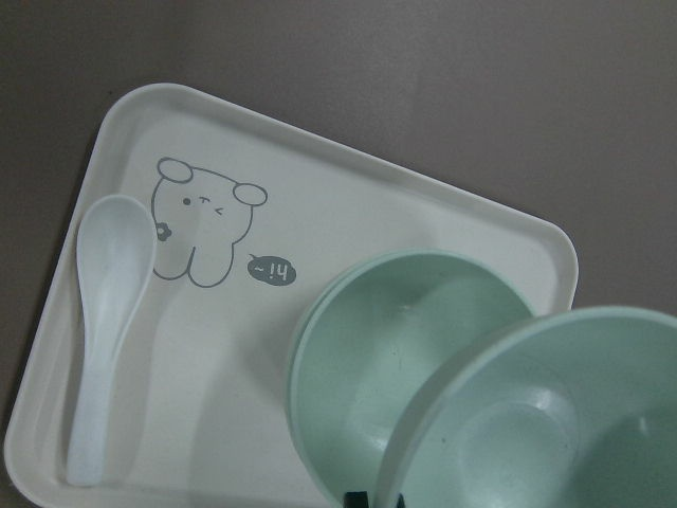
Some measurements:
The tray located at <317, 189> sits 29.0 centimeters from the camera.
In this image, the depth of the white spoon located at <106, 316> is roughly 24.6 centimeters.
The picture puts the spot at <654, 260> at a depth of 37.7 centimeters.
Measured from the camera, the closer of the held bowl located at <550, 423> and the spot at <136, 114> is the held bowl located at <550, 423>.
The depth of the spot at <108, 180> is 25.2 centimeters.
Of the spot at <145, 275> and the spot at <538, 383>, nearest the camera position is the spot at <538, 383>.
